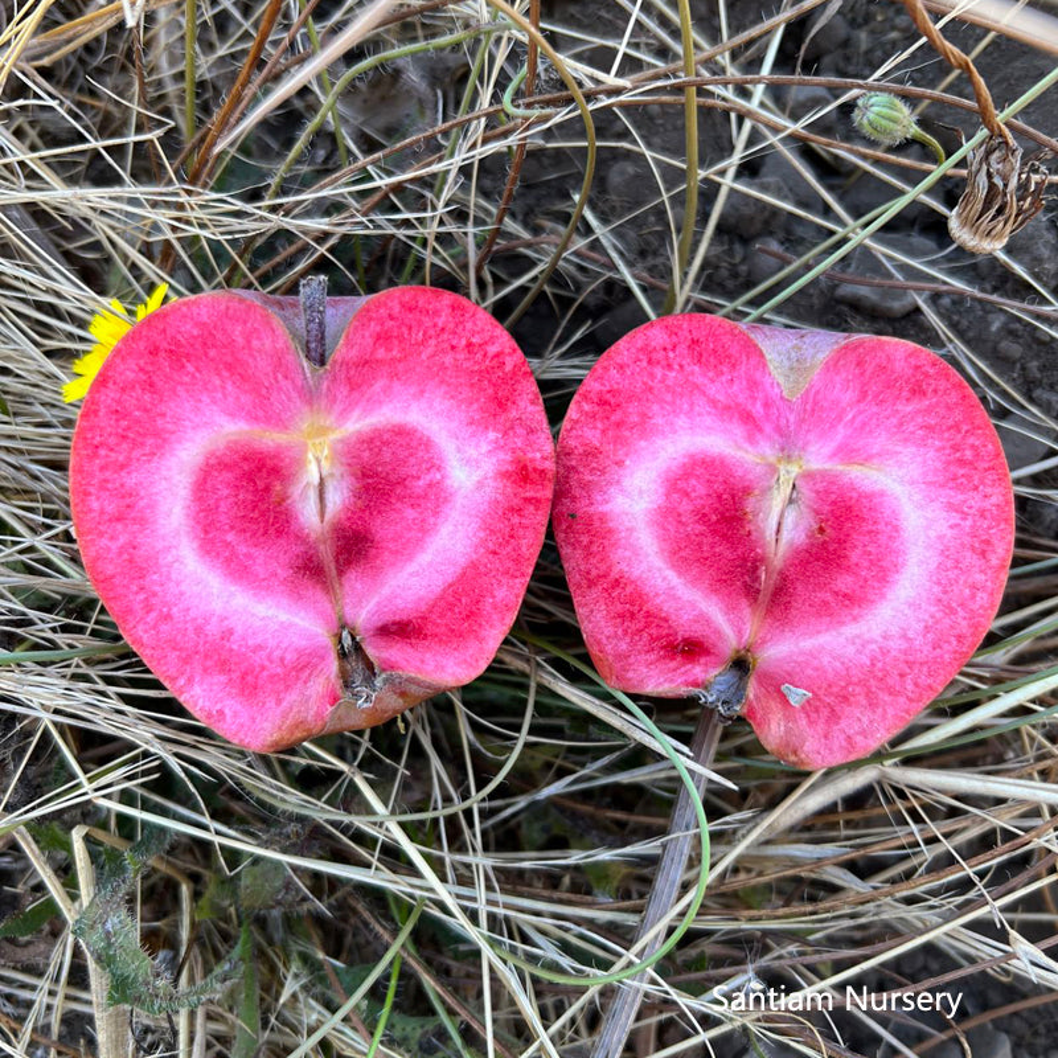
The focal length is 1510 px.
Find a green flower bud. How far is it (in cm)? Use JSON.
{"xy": [890, 122], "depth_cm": 22.7}
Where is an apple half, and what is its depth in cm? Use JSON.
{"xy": [312, 505], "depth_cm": 21.7}
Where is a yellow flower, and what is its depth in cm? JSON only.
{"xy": [107, 340], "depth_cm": 23.5}
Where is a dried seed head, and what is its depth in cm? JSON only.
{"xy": [996, 196], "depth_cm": 21.8}
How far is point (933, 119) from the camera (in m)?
0.26
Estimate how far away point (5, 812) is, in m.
0.25
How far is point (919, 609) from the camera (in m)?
0.22
